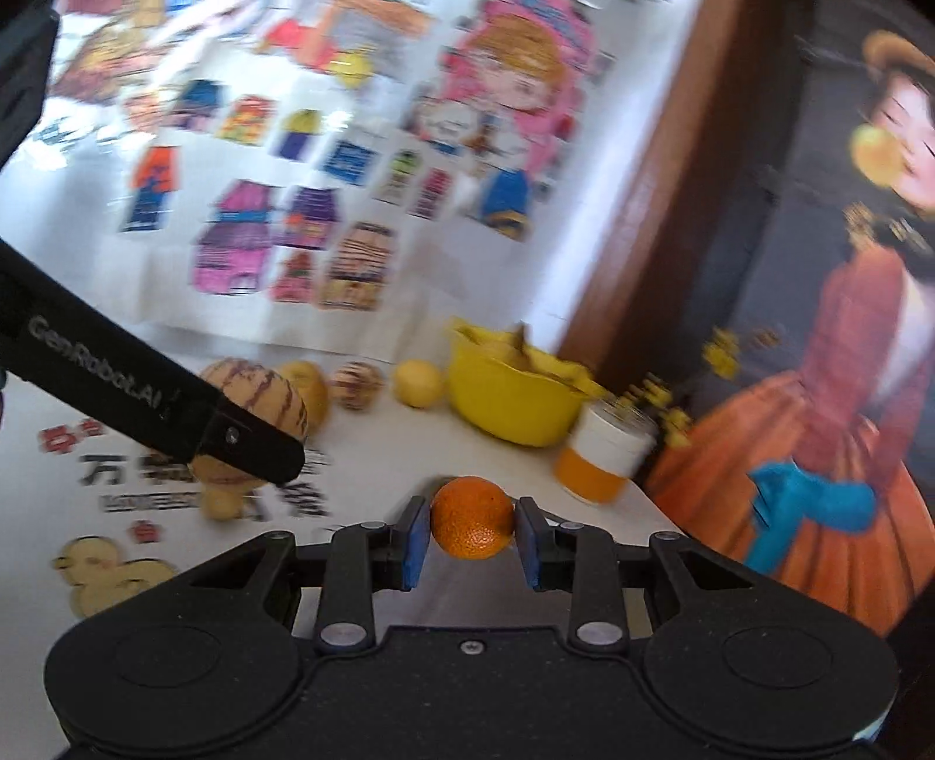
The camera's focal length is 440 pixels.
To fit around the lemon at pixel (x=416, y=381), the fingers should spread 57 mm.
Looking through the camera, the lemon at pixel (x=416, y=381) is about 494 mm away.
